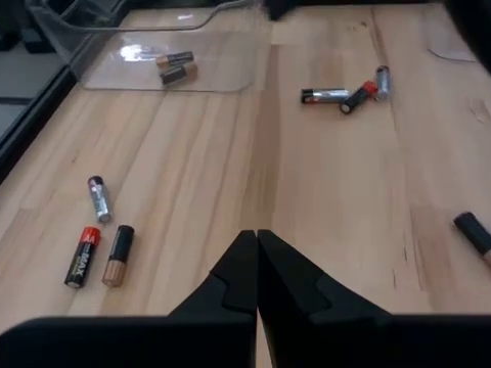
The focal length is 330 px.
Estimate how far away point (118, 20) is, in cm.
52.3
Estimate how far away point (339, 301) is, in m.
0.061
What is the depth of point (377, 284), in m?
0.234
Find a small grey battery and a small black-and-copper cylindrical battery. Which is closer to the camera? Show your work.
Small grey battery: pixel (95, 182), depth ≈ 30.3 cm
Small black-and-copper cylindrical battery: pixel (116, 266), depth ≈ 25.0 cm
Depths: 25.0 < 30.3
Closer to the camera: small black-and-copper cylindrical battery
